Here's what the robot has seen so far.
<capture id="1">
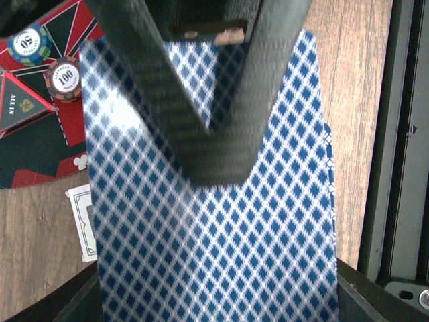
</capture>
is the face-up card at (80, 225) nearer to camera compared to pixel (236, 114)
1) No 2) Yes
1)
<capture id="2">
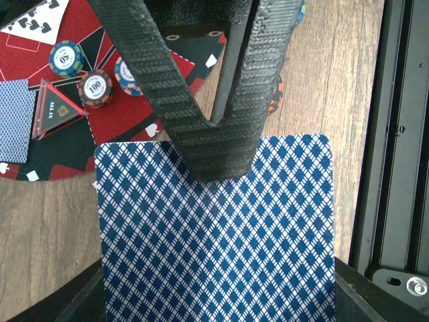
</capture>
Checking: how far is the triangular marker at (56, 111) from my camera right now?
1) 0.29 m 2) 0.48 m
1)
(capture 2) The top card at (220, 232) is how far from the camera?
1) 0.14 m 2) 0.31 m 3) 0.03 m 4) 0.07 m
4)
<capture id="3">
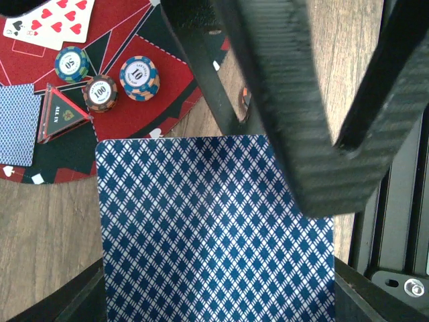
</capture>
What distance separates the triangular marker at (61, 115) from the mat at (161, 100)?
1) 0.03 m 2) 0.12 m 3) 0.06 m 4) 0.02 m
2)
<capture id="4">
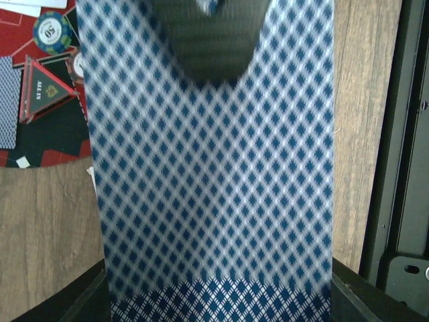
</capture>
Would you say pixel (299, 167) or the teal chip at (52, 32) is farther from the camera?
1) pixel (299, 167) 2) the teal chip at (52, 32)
2)
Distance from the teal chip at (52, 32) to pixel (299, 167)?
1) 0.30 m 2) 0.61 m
1)
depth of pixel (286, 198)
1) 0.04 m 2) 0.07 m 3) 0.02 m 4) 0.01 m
2)
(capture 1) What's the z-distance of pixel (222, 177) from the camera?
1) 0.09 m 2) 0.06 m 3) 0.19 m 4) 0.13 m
2)
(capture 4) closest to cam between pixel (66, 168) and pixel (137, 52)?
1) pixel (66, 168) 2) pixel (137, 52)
2)
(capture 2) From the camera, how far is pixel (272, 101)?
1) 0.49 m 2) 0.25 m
2)
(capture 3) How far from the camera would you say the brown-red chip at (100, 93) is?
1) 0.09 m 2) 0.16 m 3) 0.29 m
3)
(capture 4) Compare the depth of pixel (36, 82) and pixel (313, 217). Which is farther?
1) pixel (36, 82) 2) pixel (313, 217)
1)
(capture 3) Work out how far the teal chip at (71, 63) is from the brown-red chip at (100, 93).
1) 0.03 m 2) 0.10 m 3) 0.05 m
3)
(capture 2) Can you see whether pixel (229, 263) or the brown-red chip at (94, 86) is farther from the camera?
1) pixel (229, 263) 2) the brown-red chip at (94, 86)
2)
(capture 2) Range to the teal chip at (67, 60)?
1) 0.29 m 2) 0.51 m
1)
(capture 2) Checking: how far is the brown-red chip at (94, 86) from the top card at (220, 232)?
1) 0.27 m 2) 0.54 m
1)
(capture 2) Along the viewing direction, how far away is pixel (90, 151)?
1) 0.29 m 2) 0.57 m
1)
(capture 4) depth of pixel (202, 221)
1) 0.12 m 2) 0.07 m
2)
